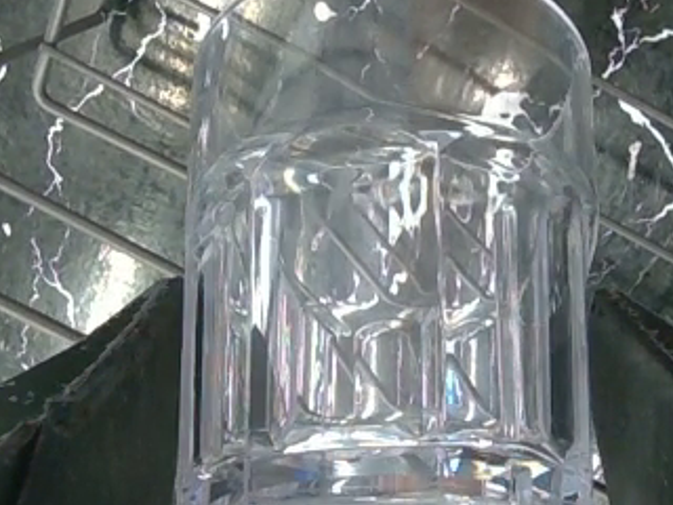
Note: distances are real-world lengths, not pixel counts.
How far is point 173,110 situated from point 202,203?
4.42 inches

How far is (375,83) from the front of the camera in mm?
125

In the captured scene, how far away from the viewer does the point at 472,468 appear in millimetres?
113

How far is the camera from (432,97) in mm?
125

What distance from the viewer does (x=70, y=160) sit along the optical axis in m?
0.258

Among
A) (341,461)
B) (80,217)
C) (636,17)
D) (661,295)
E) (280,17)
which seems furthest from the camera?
(80,217)

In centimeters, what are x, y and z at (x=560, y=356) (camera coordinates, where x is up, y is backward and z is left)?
(-1.6, -12.4, -3.4)

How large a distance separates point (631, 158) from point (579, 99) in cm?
8.3

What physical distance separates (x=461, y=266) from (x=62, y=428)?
5.8cm

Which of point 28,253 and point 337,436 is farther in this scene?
point 28,253

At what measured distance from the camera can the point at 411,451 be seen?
112 mm

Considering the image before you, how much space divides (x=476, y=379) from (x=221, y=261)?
0.042 m

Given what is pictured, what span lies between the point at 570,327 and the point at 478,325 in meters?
0.018

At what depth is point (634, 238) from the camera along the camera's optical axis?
22.3 cm

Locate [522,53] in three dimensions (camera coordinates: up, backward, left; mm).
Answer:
(33, -134, -31)

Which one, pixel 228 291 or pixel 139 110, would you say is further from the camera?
pixel 139 110

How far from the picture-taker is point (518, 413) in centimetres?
11.7

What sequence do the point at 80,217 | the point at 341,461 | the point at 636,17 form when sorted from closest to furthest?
the point at 341,461
the point at 636,17
the point at 80,217

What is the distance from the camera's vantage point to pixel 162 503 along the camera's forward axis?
11.7cm

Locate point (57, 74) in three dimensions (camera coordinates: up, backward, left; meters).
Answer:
(0.052, -0.245, 0.081)

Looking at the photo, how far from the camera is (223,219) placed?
0.129 meters

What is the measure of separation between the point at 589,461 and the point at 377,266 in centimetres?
4.6
